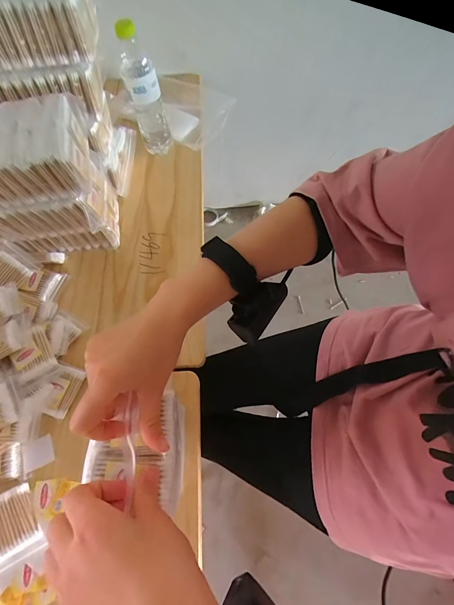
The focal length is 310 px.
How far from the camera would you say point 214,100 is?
34.08 inches

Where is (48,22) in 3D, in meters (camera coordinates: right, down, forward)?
(-0.247, -0.386, 0.424)

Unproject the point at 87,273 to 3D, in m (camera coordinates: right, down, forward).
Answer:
(-0.274, -0.058, 0.602)

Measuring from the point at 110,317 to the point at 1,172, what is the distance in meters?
0.27

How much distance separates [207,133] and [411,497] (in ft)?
3.58

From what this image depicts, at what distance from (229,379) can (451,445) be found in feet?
1.19

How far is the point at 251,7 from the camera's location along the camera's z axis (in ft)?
1.44

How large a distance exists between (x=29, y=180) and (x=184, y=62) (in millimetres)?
684

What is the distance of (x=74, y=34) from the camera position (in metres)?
0.44

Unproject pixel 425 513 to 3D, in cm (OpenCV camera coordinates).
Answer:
(21.1, 22.4, 32.6)

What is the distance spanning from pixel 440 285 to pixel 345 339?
182 millimetres

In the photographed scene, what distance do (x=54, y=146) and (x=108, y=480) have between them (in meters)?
0.40

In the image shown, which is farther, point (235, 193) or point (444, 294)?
point (235, 193)

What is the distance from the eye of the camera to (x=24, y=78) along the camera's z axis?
18.49 inches

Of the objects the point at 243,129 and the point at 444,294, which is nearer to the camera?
the point at 444,294

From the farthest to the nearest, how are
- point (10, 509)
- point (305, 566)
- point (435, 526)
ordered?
point (305, 566) → point (10, 509) → point (435, 526)

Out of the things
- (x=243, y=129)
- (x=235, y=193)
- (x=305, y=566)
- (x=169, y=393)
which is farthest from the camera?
(x=235, y=193)

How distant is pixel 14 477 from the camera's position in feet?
1.42

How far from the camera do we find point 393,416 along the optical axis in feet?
1.18

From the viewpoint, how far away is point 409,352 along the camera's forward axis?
15.59 inches

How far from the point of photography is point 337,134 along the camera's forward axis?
1.04 meters

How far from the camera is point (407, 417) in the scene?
347 mm
